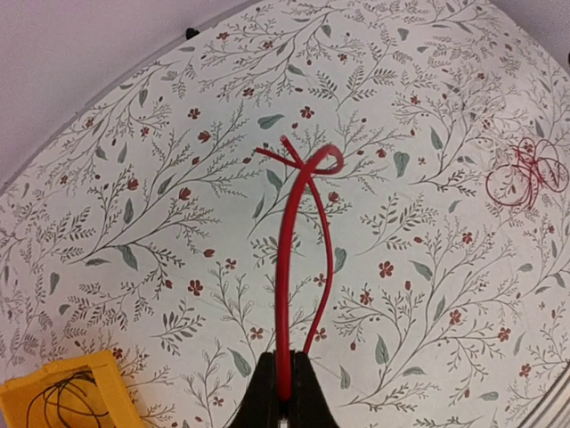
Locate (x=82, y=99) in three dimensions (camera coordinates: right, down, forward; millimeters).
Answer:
(-320, -177, 392)

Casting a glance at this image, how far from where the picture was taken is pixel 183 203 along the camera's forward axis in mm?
329

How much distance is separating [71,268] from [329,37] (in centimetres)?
46.8

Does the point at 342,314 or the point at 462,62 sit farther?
the point at 462,62

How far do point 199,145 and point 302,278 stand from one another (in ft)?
0.636

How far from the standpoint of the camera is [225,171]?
33.6 cm

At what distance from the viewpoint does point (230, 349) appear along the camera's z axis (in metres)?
0.282

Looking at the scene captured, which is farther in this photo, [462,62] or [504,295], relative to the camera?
[462,62]

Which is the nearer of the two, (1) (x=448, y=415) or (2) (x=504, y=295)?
(1) (x=448, y=415)

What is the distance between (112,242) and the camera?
323 mm

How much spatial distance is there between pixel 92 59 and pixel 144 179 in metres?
0.220

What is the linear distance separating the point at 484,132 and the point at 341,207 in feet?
0.738

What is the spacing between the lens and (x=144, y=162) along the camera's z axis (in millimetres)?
349

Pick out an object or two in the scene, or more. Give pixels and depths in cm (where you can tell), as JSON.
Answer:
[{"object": "yellow bin", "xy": [98, 370], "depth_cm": 24.2}, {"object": "red cable", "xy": [283, 267]}, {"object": "black cable", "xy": [58, 401]}]

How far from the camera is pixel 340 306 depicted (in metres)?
0.287

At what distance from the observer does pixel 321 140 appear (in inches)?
13.32

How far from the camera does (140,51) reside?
40.0 centimetres

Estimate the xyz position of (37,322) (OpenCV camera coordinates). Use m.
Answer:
(-0.331, 0.152, 0.300)
